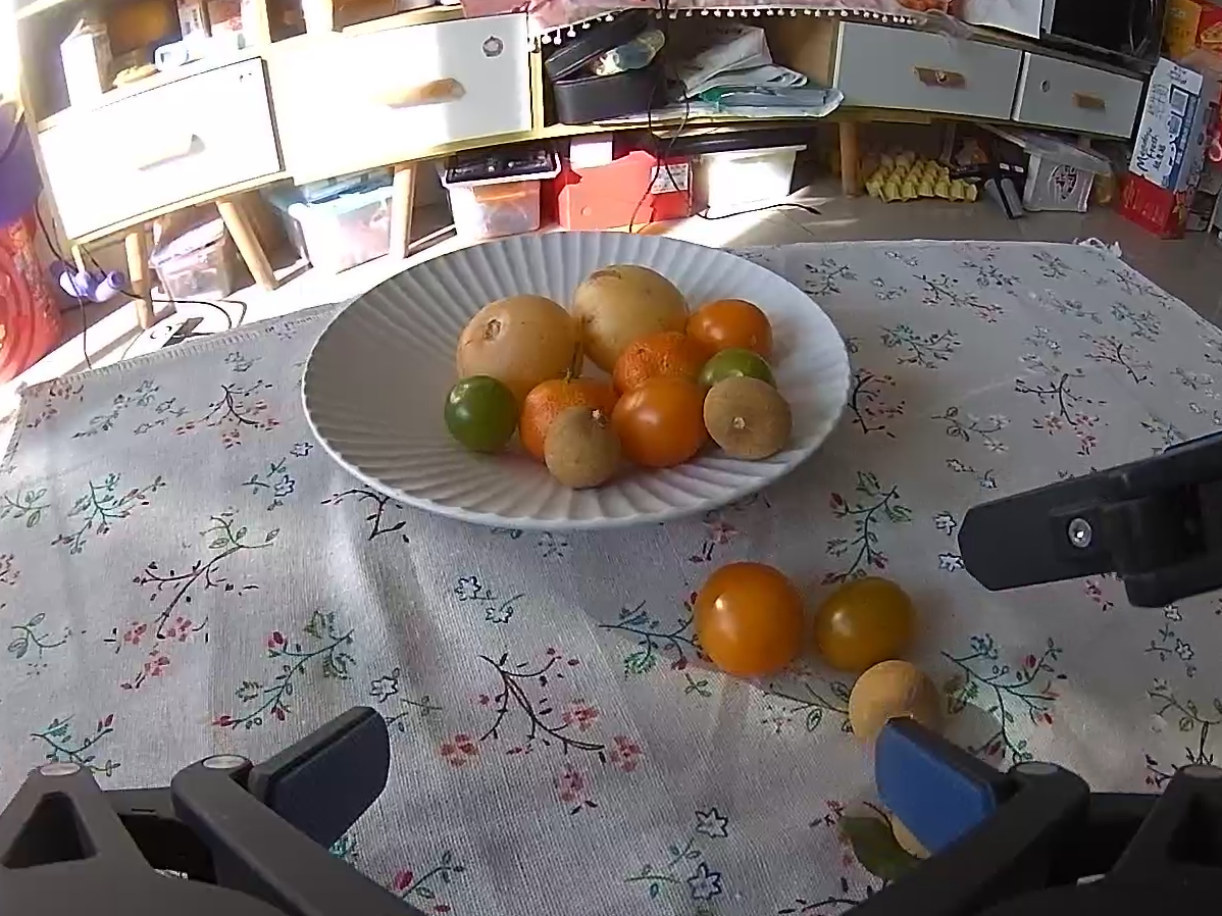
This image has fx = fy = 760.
Moving sideways, through which edge could the white ribbed plate at 380,368 leave the frame only after the longer trip: left or right?

right

To slide the white ribbed plate at 380,368 away from the centre of the photo, which side of it should you push on, right or left?

right

If this photo were rotated 90 degrees counterclockwise, would the floral cloth at 176,584 end up nearer the bottom or top?

bottom

